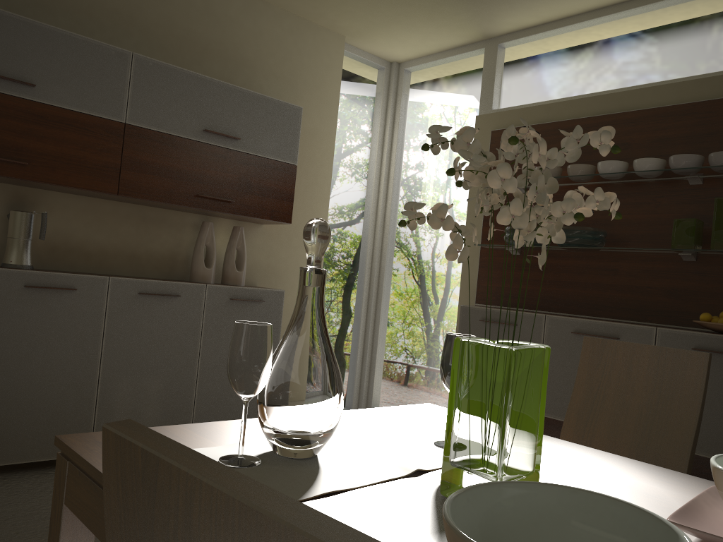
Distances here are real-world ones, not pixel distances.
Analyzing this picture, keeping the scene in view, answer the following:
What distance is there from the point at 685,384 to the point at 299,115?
10.2ft

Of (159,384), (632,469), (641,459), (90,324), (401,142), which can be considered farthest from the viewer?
(401,142)

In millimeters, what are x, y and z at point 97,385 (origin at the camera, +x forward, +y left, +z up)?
(3362, 1420, -616)

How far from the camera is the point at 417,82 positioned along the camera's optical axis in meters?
5.15

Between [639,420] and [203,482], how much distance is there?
167 cm

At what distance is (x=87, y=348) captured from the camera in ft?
10.9

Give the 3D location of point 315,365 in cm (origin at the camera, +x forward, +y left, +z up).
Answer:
(108, 8, -16)

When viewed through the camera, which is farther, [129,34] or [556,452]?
[129,34]

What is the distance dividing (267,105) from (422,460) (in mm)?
3235

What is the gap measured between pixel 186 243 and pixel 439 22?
2.33 metres

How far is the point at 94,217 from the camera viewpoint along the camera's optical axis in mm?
3639

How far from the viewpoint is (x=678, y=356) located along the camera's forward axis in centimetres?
169

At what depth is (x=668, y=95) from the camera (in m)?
3.51

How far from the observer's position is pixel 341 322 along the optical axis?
16.7 ft

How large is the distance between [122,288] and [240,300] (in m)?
0.75

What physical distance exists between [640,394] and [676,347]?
4.83ft

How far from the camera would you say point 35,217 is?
325 cm

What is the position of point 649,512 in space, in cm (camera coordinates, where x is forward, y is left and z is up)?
(65, -30, -25)

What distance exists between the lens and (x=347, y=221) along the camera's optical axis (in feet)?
16.7

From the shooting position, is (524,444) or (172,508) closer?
(172,508)

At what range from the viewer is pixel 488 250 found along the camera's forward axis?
169 inches

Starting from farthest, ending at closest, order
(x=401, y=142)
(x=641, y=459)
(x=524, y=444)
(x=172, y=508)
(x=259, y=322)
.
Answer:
(x=401, y=142)
(x=641, y=459)
(x=259, y=322)
(x=524, y=444)
(x=172, y=508)
